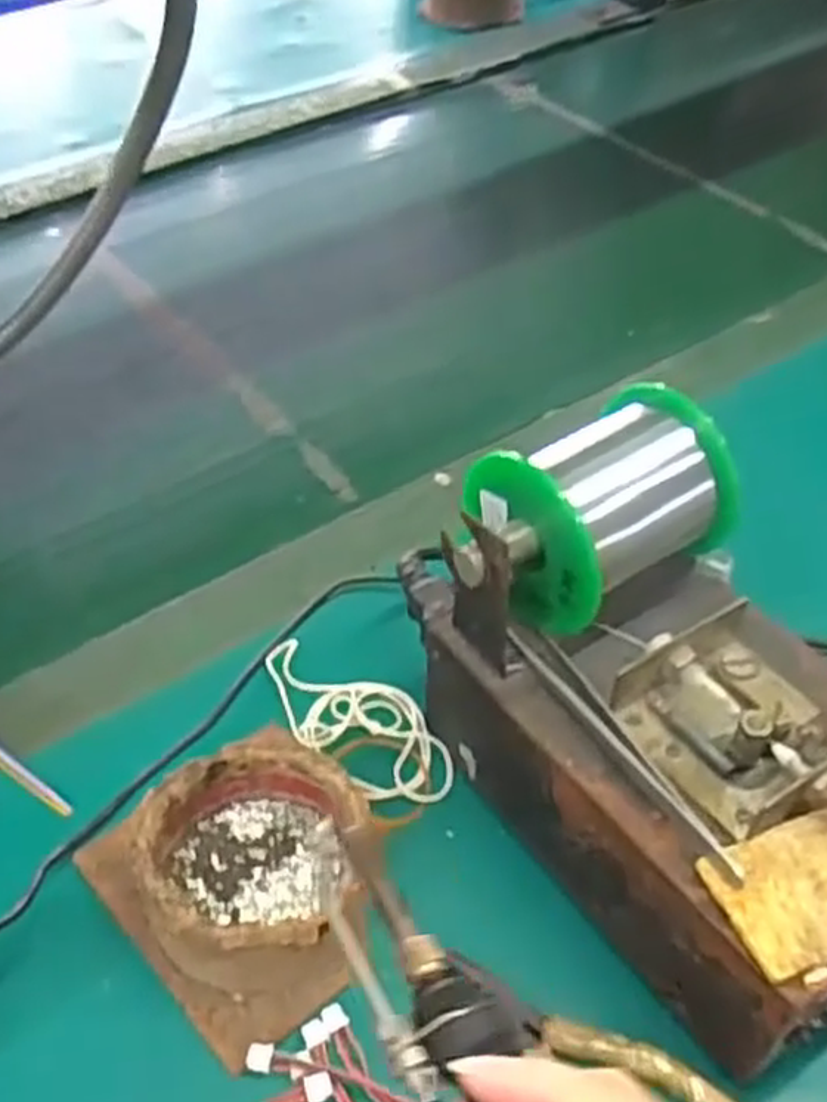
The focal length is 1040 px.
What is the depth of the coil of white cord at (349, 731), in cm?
45.4
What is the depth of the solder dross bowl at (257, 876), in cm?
38.3
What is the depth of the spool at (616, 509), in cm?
38.3
